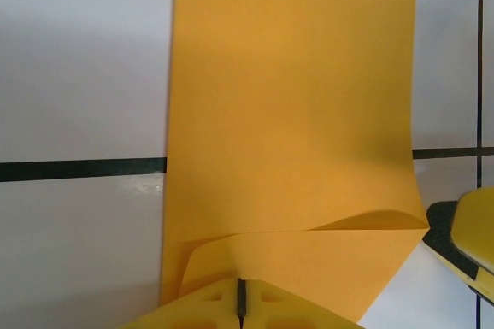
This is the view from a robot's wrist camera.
The sideways correction needed to align the end effector with the orange-yellow paper sheet near <292, 193> is 0.6 inches to the right.
The vertical component of the orange-yellow paper sheet near <292, 193>'s offset from the gripper axis, in the wrist image, is 0.8 inches up.
Along the gripper's pointing direction, the orange-yellow paper sheet near <292, 193> lies ahead of the fingertips by 0.9 inches.
